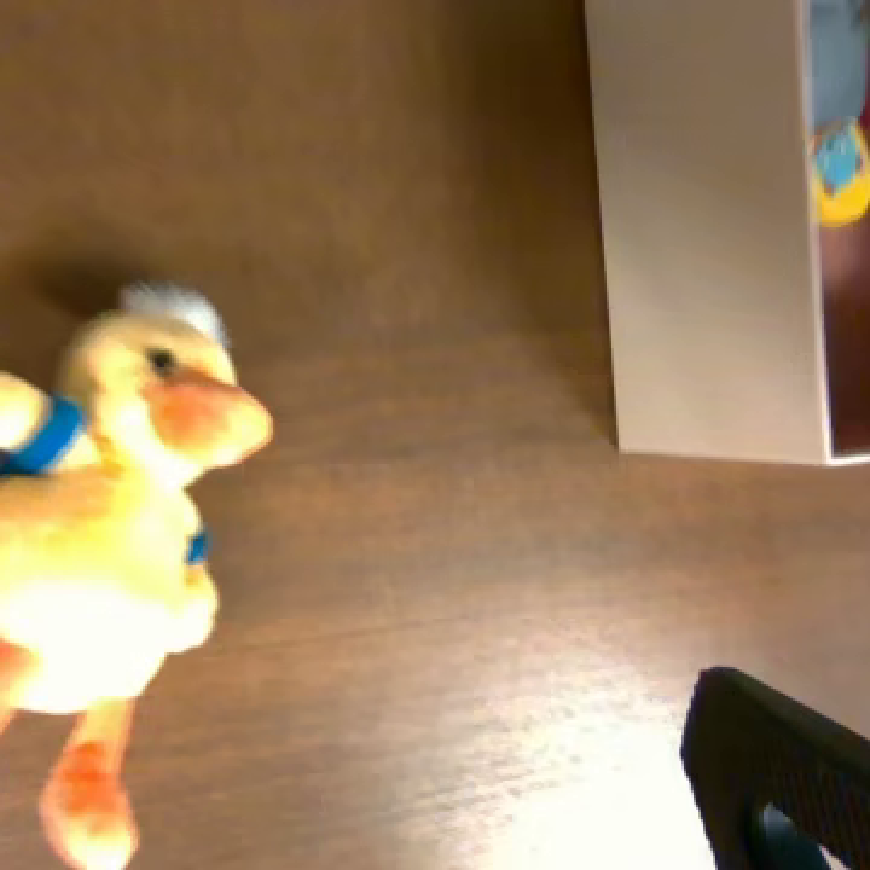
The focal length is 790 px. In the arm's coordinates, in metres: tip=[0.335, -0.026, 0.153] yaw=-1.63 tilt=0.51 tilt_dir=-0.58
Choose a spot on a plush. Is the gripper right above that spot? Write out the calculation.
Plush: at (64, 595)
Spot straight below the gripper: (195, 550)
Offset right in the picture ≈ -0.034 m
Offset up in the picture ≈ -0.005 m
Picture right, in the arm's axes = (cos(yaw), sin(yaw)) = (cos(-1.63), sin(-1.63)) = (-0.059, -0.998)
Picture up, in the arm's axes = (-sin(yaw), cos(yaw)) = (0.998, -0.059)
Move = offset right · picture right + offset up · picture up = -0.034 · (-0.059, -0.998) + (-0.005) · (0.998, -0.059) = (-0.003, 0.034) m
Goal = tip + move = (0.335, -0.026) + (-0.003, 0.034) = (0.332, 0.008) m
Length of the move = √((-0.003)² + 0.034²) = 0.034 m
Lined up (within 0.02 m)? 0.034 ≥ 0.02, so no
